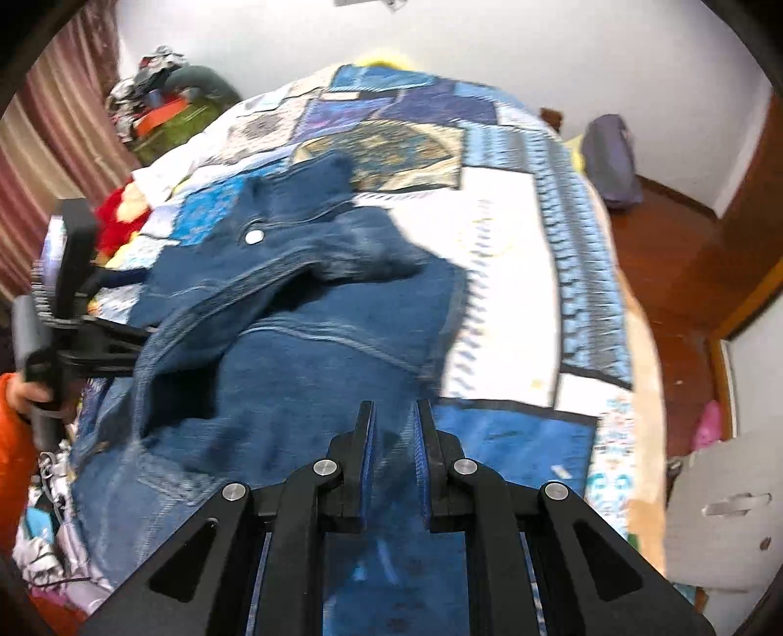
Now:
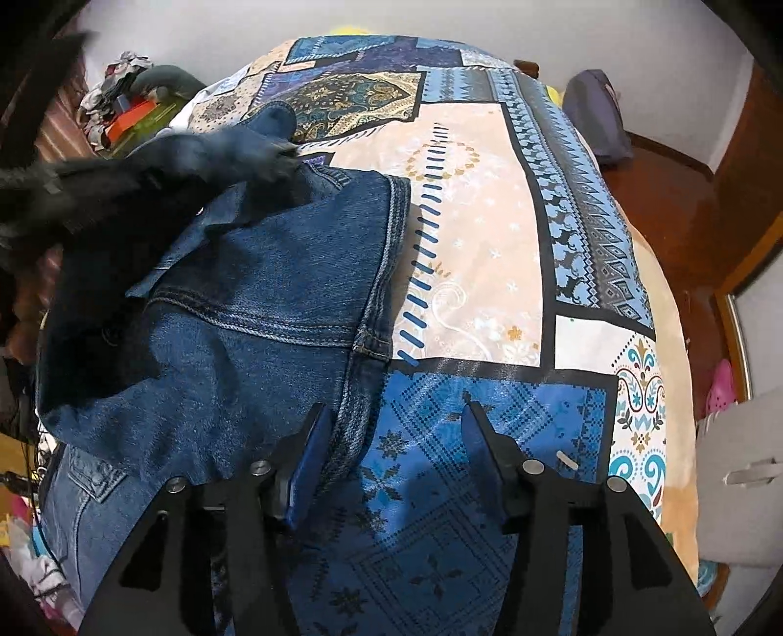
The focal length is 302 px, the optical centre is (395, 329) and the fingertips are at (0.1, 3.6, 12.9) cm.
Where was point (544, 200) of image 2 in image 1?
[562, 282]
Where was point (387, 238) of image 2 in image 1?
[449, 309]
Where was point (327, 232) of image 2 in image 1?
[405, 293]
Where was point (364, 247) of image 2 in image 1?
[432, 312]
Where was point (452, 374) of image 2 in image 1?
[490, 408]
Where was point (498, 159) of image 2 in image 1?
[530, 239]
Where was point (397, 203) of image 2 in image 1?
[458, 285]
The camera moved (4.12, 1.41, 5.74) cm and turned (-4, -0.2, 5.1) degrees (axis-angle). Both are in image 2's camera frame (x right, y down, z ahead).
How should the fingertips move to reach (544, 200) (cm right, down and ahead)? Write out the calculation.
In image 1: (562, 282)
Lens distortion: too large to triangulate
Depth ≈ 16.0 cm
Right of the camera ≈ 9.4 cm
Down from the camera ≈ -8.1 cm
Offset = (right, down, depth) - fingertips = (9.4, -8.1, 16.0) - (0.1, 3.6, 12.9) = (9.3, -11.7, 3.1) cm
Between the fingers? no
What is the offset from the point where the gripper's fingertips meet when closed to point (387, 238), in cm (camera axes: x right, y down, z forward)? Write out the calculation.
In image 1: (449, 309)
Lens distortion: small
With the camera's turn undone = (449, 309) rotated by (4, 0.2, -5.1) degrees = (448, 283)
Disparity in x = 448 - 387 = 61 px
Pixels from centre = 448 - 395 = 53 px
Depth = (focal length × move right - pixels from centre × move ahead) / disparity = (302 × 4.12 - 53 × 5.74) / 61 = (1244.24 - 304.22) / 61 = 940.02 / 61 = 15.4 cm
Right of the camera ≈ -0.4 cm
Down from the camera ≈ -4.8 cm
Offset = (right, down, depth) - fingertips = (-0.4, -4.8, 15.4) - (0.1, 3.6, 12.9) = (-0.5, -8.4, 2.5) cm
Between the fingers? no
